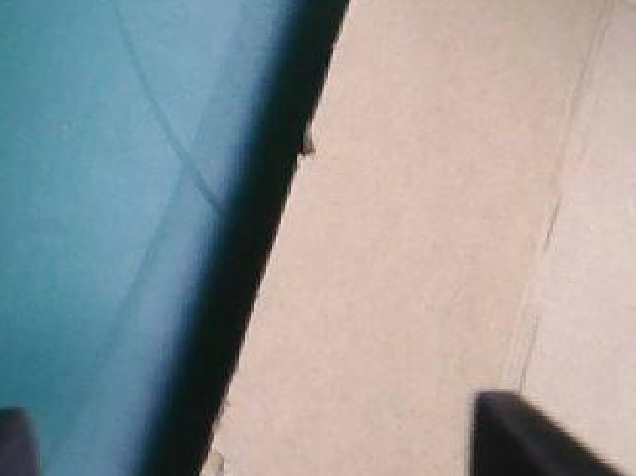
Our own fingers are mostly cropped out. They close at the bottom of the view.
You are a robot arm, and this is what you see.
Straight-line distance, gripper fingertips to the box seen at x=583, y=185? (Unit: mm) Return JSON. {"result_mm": 224}
